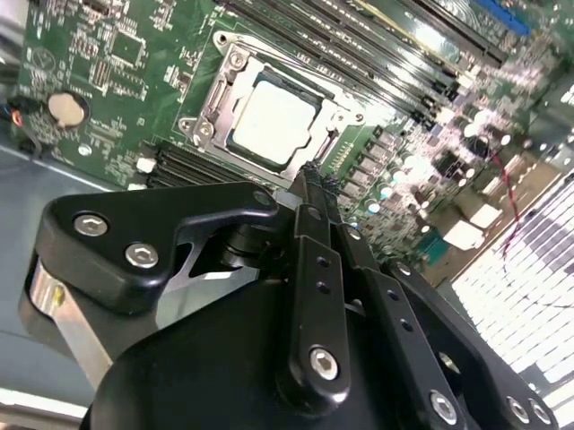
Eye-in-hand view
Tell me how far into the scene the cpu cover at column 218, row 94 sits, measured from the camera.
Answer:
~0.208 m
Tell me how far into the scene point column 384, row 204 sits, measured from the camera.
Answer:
~0.260 m
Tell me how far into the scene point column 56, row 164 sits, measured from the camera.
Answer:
~0.231 m
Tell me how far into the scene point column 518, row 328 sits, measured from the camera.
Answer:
~0.199 m
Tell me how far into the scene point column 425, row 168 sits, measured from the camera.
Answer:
~0.245 m
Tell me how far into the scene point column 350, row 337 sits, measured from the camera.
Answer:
~0.082 m
